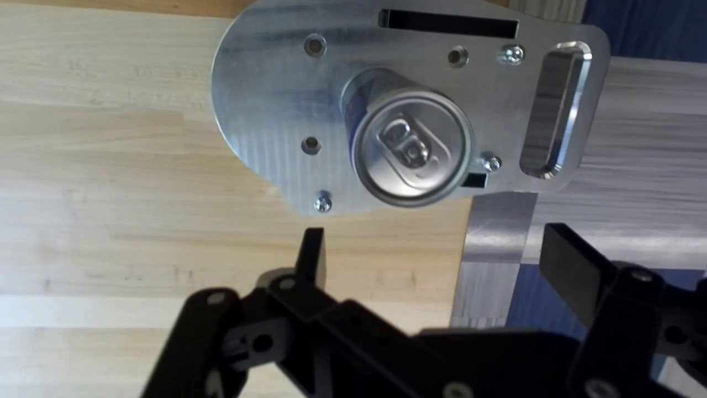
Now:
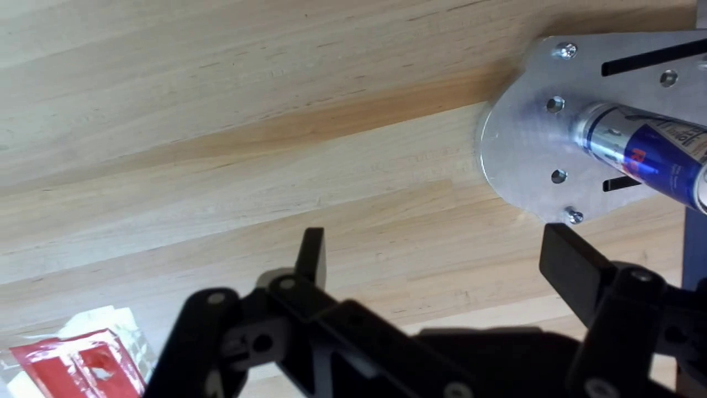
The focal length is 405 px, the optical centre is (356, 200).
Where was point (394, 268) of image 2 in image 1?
[94, 216]
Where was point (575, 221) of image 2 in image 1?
[320, 208]
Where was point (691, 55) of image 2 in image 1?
[488, 36]
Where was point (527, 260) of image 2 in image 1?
[274, 248]
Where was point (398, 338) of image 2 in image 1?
on the gripper
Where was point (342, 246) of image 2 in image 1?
[20, 167]
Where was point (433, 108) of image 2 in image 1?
[162, 4]
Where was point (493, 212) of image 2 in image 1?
[234, 175]
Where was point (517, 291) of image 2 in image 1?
hidden
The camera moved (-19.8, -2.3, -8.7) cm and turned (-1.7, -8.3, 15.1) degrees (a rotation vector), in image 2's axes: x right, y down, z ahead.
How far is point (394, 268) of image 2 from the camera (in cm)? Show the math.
In image 1: (94, 216)
Lens distortion: small
Corrected for the turn = (94, 216) rotated by (1.7, 8.3, -15.1) degrees = (181, 258)
Disparity in x = 181 - 394 = -213 px
Pixels from centre = 181 - 356 = -175 px
Depth = (focal length · move right - pixels from centre · move ahead) / disparity = (405 · (-19.8) - (-175) · (-8.7)) / (-213) = (-8019 - 1522.5) / (-213) = -9541.5 / (-213) = 44.8 cm
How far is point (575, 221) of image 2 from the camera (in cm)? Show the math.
In image 1: (320, 208)
Lens distortion: small
Corrected for the turn = (320, 208) rotated by (1.7, 8.3, -15.1) degrees = (380, 197)
Disparity in x = 380 - 575 = -195 px
Pixels from centre = 380 - 356 = 24 px
Depth = (focal length · move right - pixels from centre · move ahead) / disparity = (405 · (-19.8) - 24 · (-8.7)) / (-195) = (-8019 - (-208.8)) / (-195) = -7810.2 / (-195) = 40.1 cm
